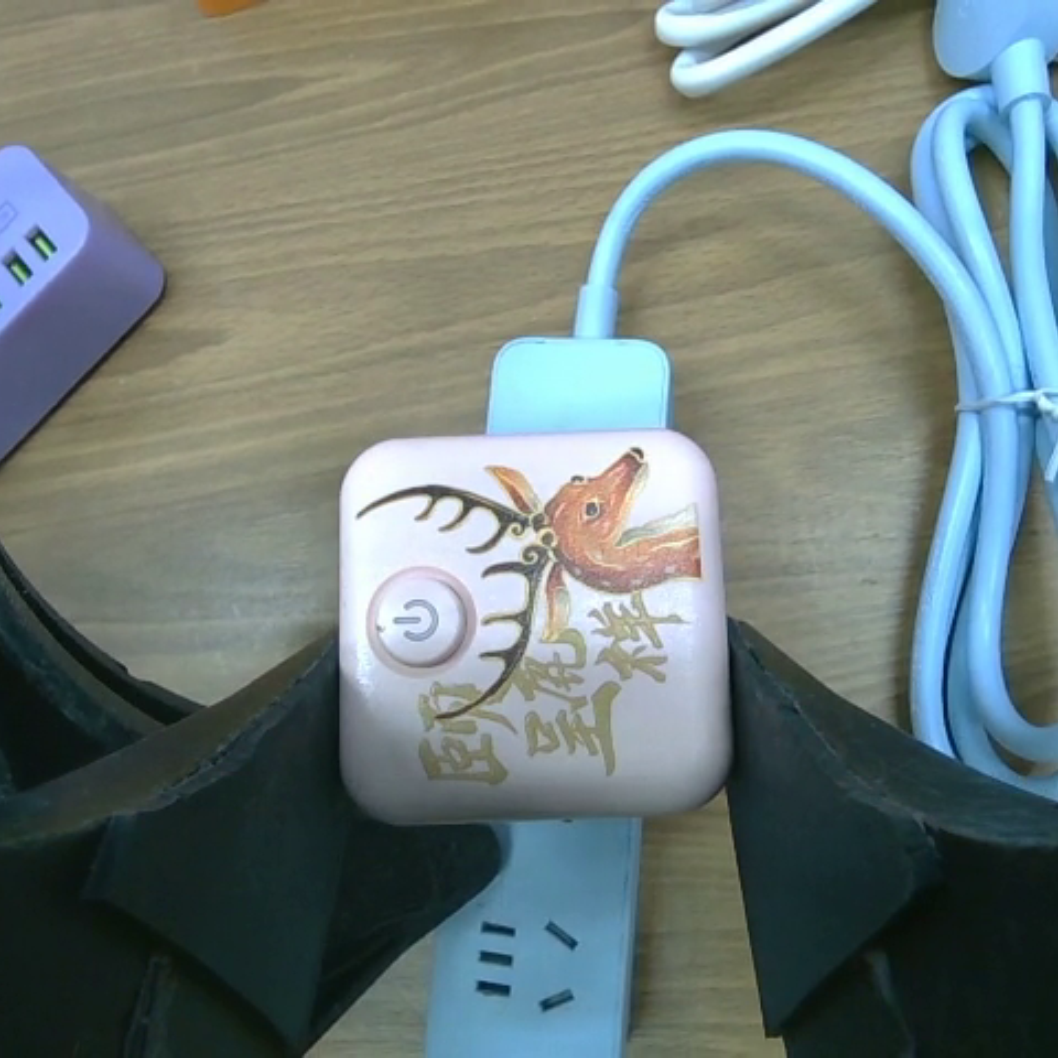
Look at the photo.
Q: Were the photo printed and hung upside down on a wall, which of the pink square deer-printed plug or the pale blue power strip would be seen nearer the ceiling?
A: the pale blue power strip
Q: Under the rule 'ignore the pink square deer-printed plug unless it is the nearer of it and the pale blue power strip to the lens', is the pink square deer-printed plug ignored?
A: no
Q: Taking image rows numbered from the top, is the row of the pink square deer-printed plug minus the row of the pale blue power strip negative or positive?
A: negative
